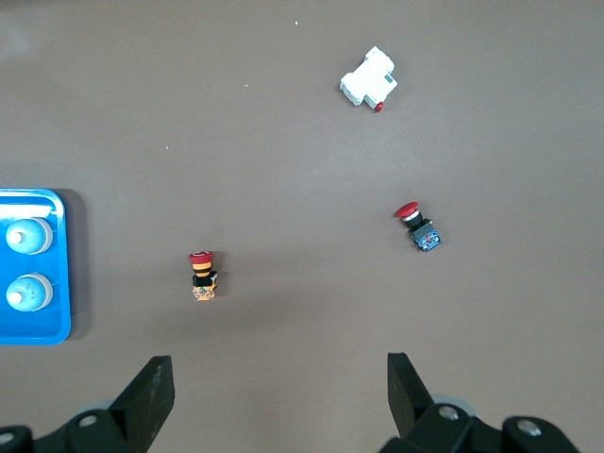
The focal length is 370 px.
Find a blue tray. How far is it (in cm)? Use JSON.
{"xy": [47, 326], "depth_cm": 63.8}
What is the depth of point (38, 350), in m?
0.650
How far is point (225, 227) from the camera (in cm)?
61.7
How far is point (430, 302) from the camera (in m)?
0.618
